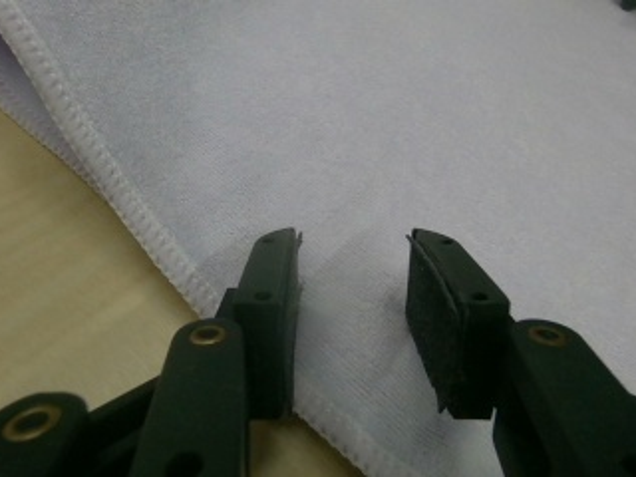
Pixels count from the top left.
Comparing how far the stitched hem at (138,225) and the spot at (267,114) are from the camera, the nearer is the stitched hem at (138,225).
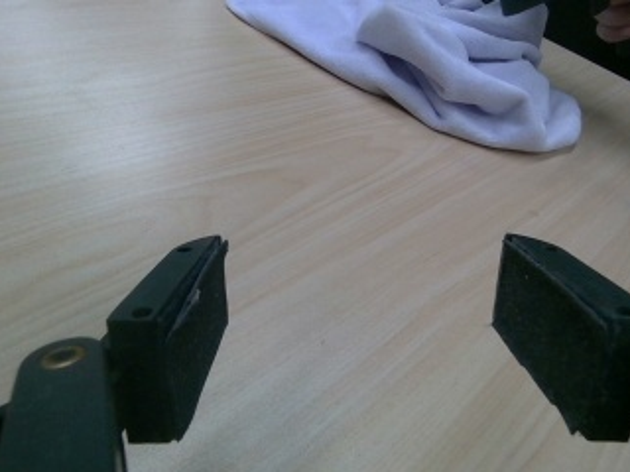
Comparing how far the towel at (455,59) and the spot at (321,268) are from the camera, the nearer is the spot at (321,268).
